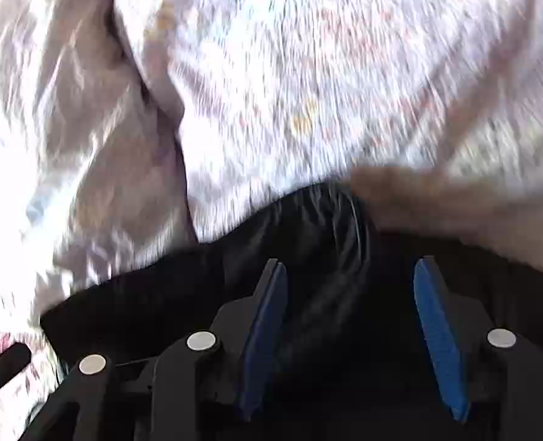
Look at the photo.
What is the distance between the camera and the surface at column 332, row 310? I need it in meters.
0.179
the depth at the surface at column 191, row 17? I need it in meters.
0.201
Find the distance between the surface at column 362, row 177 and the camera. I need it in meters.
0.195
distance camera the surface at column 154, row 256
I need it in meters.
0.295
